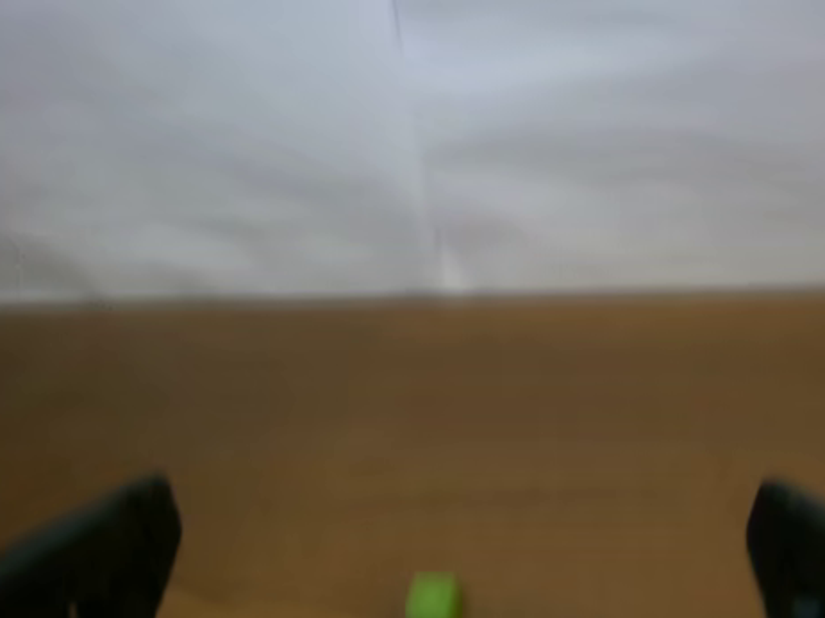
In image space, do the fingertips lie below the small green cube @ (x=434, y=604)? No.
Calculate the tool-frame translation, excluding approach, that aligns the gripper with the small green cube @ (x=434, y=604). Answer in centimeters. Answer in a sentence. In the gripper's own frame, pointing the fingers straight at the small green cube @ (x=434, y=604) calls for a shift of 1.8 cm left and 23.0 cm down.
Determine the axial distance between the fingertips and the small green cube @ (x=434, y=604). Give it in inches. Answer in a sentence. Along where the gripper points, the separation between its tips and the small green cube @ (x=434, y=604) is 5.9 in.
